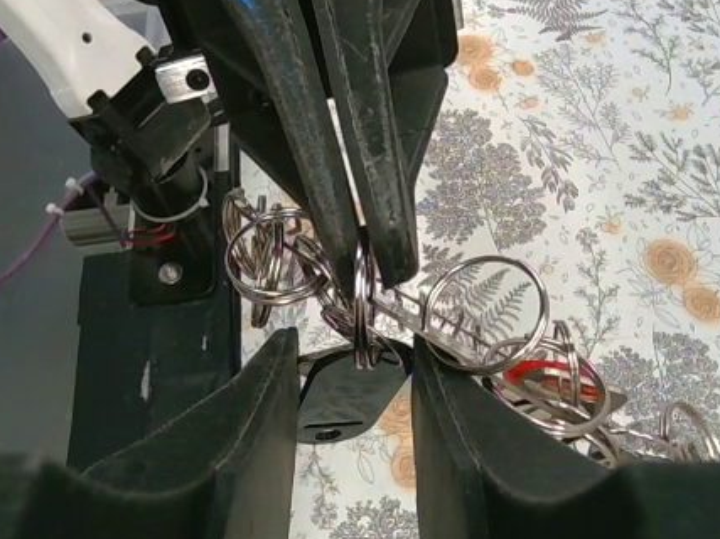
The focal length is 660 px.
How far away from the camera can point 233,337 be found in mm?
511

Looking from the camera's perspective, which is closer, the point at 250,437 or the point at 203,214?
the point at 250,437

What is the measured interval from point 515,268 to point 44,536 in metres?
0.502

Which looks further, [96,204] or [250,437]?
[96,204]

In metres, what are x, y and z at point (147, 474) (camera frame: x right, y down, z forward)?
(-0.022, 0.022, 0.070)

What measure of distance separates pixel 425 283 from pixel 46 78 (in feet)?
0.996

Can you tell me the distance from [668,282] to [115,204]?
46.1cm

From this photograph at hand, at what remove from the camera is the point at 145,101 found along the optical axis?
0.451m

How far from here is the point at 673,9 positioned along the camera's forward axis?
649mm

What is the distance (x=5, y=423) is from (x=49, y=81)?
0.828 feet

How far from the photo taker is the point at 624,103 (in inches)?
23.30

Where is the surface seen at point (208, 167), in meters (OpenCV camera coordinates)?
(-0.134, -0.091, 0.586)

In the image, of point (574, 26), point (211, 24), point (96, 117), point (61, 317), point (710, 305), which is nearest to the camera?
point (211, 24)

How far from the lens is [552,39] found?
2.099ft

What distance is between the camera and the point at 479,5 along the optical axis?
674mm

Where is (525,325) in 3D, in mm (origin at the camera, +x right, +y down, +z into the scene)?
(123, 42, 493)

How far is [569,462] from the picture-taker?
7.5 cm

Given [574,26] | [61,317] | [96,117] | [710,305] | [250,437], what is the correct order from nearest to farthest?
[250,437]
[96,117]
[710,305]
[61,317]
[574,26]

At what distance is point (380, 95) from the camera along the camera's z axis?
4.14 inches

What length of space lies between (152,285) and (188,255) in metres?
0.037

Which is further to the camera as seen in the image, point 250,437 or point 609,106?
point 609,106

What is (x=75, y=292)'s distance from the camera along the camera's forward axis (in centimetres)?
54.3

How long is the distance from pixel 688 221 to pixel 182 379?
415mm
